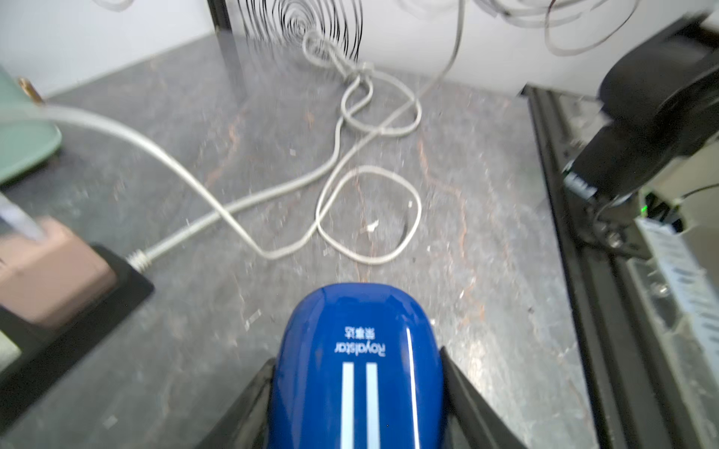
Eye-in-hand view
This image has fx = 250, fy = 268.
the spot at [359, 45] depth (from camera):
57.3 centimeters
the blue electric shaver at [356, 369] observed depth:
7.2 centimeters
viewer distance to the spot at [600, 363]:
19.1 centimeters
